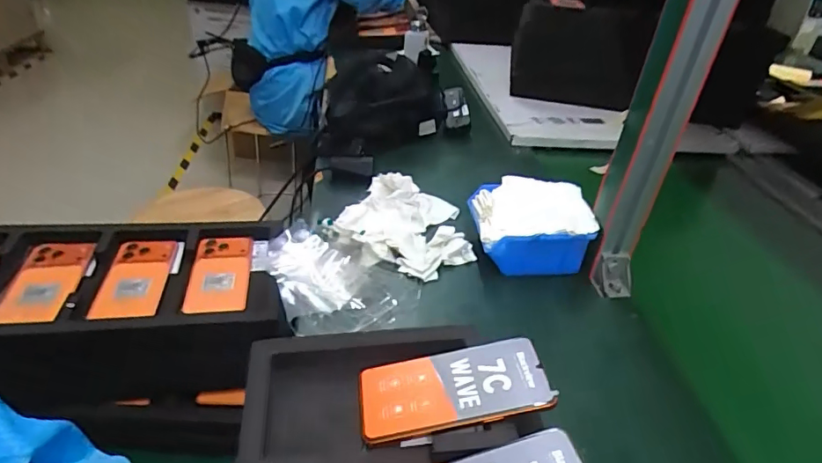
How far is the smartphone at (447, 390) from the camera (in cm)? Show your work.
Edge pixels: (360, 408), (544, 371)
Real span across the line of sight ≈ 16.6 cm
Span in the image = √((544 - 360)² + (408 - 371)²) = 188 px
Focal length ≈ 500 px
Distance from the camera = focal length · real span / span in the image = 500 · 16.6 / 188 = 44.1 cm
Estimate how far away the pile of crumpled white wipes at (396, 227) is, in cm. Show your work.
Edge pixels: (368, 188), (476, 260)
Real span across the line of sight ≈ 17.9 cm
Span in the image = √((476 - 368)² + (260 - 188)²) = 130 px
Distance from the camera = focal length · real span / span in the image = 500 · 17.9 / 130 = 68.8 cm
